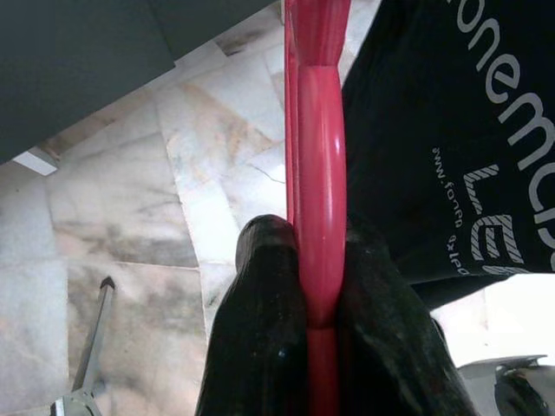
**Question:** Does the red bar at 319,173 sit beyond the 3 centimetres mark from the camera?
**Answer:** Yep.

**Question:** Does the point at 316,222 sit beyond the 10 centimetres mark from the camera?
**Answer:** Nope.

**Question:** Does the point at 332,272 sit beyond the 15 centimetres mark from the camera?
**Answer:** Nope.

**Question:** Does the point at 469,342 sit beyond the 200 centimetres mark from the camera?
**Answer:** Nope.

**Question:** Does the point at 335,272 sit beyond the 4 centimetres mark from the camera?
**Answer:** Yep.

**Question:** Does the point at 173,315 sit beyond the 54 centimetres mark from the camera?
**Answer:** Yep.

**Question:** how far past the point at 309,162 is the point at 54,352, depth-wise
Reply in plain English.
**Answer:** The point at 54,352 sits 73.4 centimetres further back.

